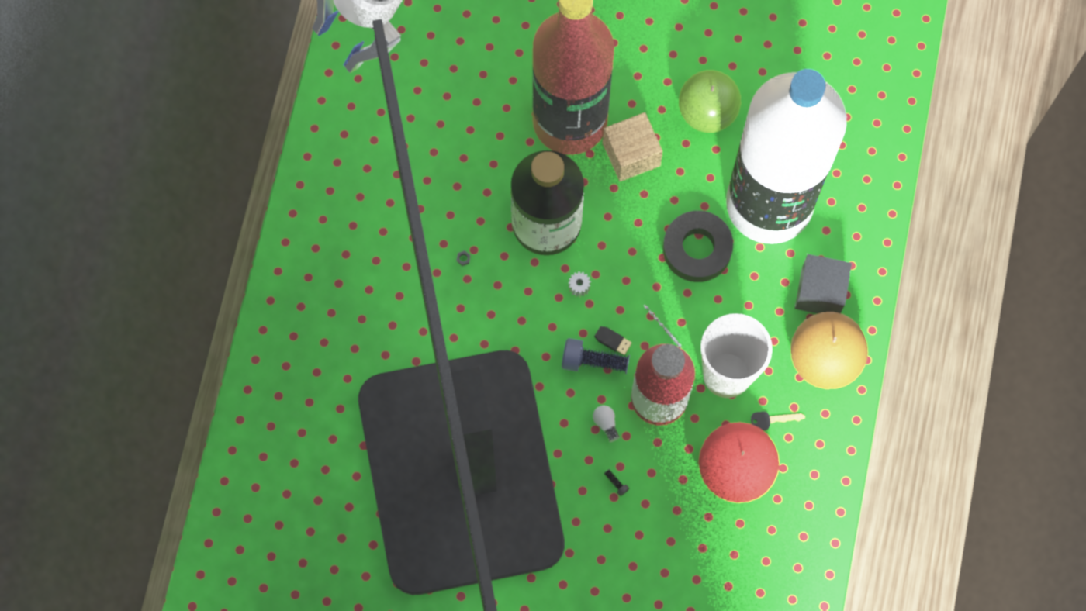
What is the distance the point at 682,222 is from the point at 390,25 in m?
0.39

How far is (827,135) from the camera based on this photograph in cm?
189.0

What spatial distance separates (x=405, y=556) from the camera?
2.03 metres

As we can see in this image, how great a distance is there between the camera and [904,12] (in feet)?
7.21

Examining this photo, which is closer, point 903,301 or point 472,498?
point 472,498

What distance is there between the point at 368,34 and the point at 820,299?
53.8 centimetres

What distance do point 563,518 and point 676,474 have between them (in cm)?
11.7

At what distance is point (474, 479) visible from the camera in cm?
197.2

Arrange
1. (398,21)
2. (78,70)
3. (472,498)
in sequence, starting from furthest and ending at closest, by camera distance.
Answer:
(398,21)
(78,70)
(472,498)

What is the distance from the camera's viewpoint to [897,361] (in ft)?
9.29

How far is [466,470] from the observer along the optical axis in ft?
5.25

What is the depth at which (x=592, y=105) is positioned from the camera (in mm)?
2036

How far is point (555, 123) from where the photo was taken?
2077 mm

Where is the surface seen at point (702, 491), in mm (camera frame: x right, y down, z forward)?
(154, 180, 2057)

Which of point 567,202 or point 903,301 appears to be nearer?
point 567,202

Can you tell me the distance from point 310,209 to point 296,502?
0.973ft

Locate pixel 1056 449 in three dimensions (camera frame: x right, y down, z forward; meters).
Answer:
(0.551, 0.154, 2.289)
